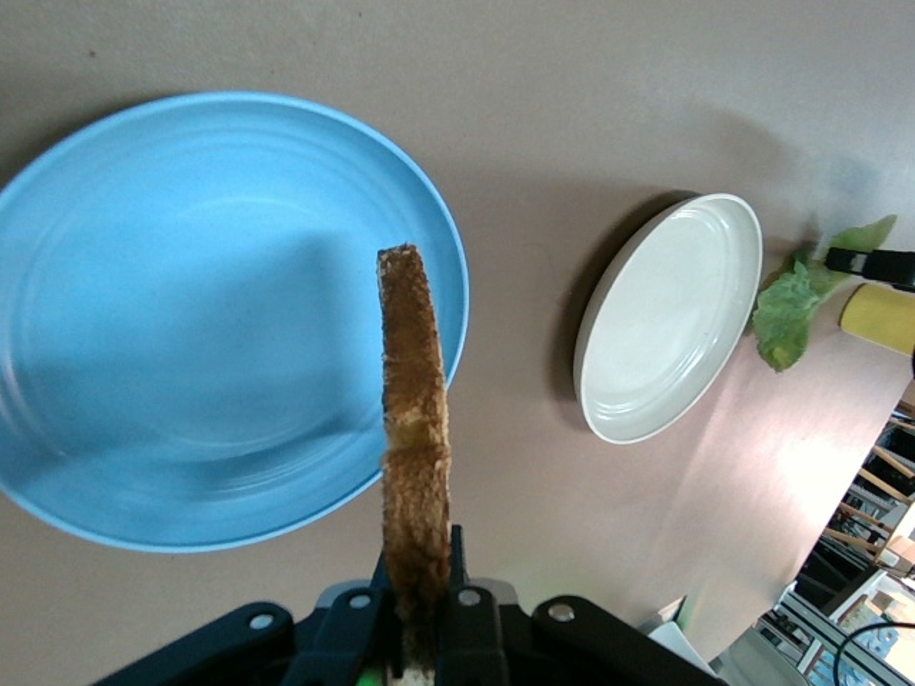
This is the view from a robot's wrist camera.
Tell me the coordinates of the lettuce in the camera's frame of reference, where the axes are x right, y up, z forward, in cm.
(31.2, 4.3, 52.3)
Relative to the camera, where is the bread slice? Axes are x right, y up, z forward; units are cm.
(-1.0, -2.5, 12.6)
